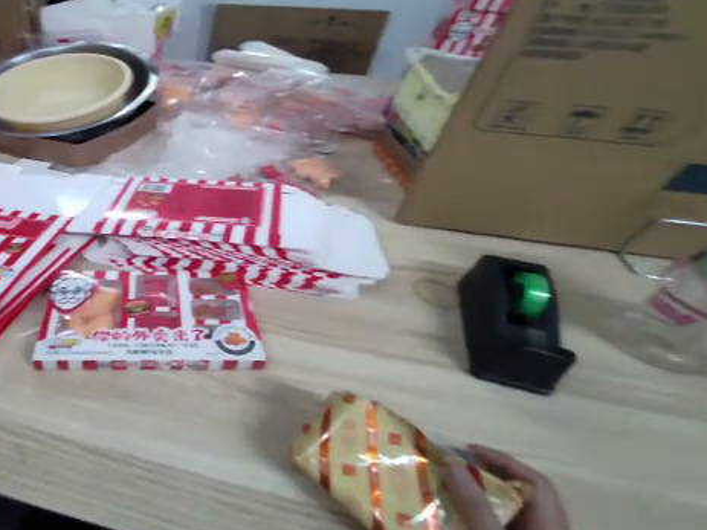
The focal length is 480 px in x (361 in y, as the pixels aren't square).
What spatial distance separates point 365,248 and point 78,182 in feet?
1.233

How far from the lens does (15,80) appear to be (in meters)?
0.618

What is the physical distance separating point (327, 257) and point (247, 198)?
5.15 inches

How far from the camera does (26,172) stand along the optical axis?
0.569m

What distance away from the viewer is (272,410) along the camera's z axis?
1.455ft

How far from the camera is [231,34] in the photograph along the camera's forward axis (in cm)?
180.1

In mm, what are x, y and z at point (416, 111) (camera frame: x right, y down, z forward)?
(87, -274, 695)

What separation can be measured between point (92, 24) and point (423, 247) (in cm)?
78.7

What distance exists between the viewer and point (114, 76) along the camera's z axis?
0.660 metres

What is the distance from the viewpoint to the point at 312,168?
771mm

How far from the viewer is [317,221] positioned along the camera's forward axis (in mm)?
583

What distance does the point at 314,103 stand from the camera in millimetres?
894

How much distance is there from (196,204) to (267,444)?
0.315 meters

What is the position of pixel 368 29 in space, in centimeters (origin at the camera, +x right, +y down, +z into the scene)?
(11.1, -138.6, 214.5)

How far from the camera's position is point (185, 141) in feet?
2.413

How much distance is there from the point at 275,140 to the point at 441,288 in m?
0.399

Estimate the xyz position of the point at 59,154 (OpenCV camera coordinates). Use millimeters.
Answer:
(-420, -211, 617)
